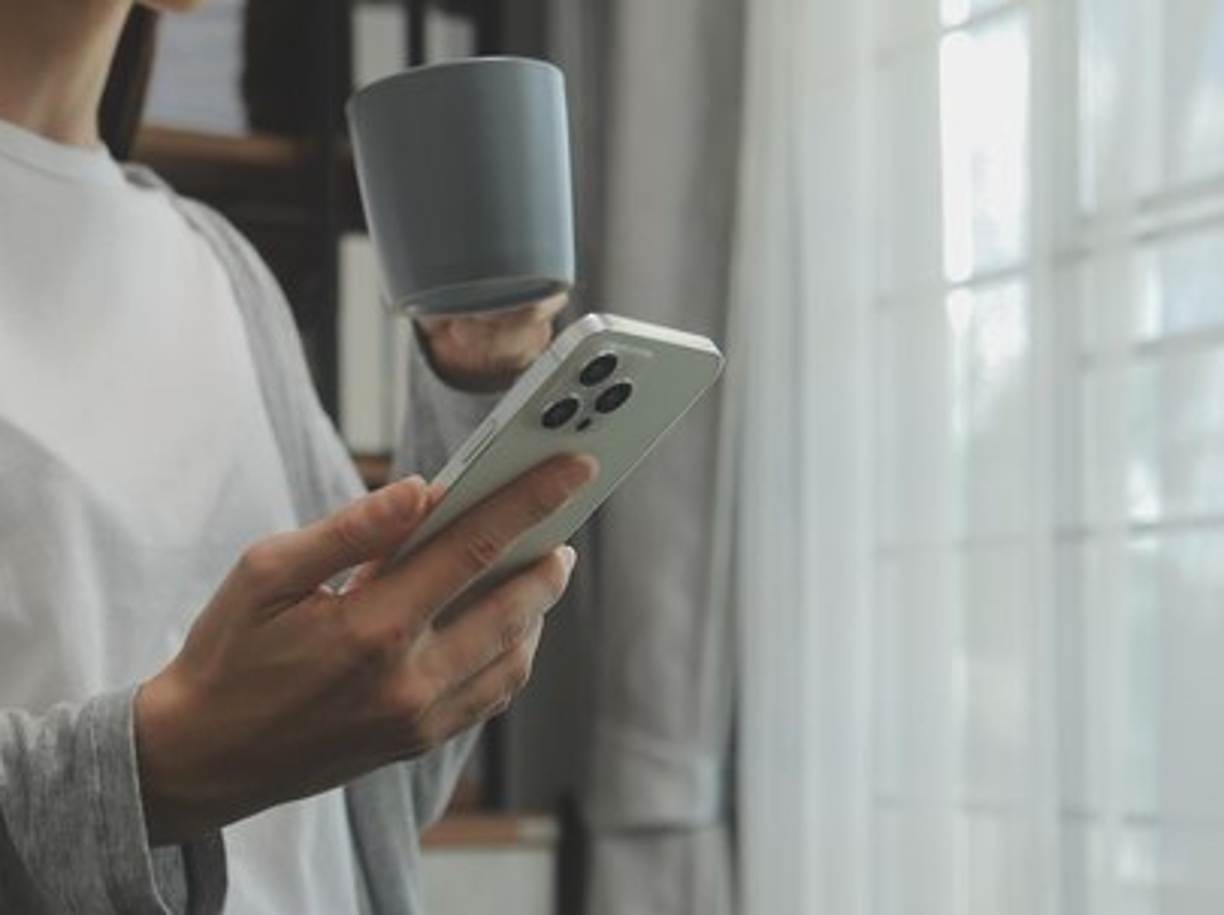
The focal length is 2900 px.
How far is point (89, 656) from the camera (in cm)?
136.9
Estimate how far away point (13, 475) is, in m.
1.371
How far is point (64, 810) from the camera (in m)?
1.031
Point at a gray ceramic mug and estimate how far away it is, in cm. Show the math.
Location: (466, 182)
Opposite edges: (451, 61), (485, 309)
Size in pixels = sqrt((485 - 451)^2 + (309 - 61)^2) = 250 px
True size: about 10.7 cm
Depth = focal length * true size / size in pixels = 2900 * 10.7 / 250 = 124.1 cm
